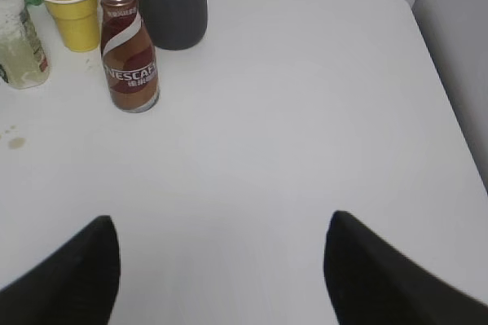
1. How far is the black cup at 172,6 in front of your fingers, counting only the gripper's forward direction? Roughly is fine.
41 cm
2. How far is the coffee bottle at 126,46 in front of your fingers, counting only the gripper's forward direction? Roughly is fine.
30 cm
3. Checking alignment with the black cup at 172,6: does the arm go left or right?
left
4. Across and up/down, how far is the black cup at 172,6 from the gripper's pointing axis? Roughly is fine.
5 cm left and 4 cm up
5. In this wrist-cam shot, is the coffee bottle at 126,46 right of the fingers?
no
